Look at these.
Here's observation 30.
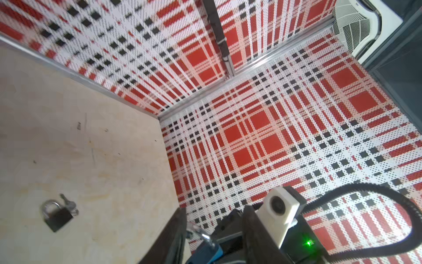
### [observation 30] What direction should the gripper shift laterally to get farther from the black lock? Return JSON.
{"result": "right"}

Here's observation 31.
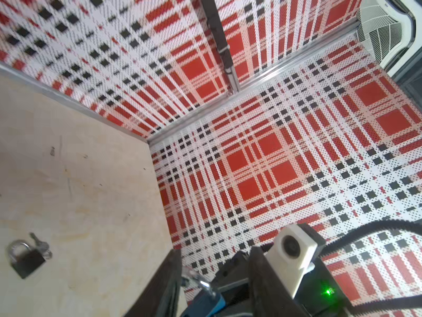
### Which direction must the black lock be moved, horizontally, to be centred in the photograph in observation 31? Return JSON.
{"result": "right"}

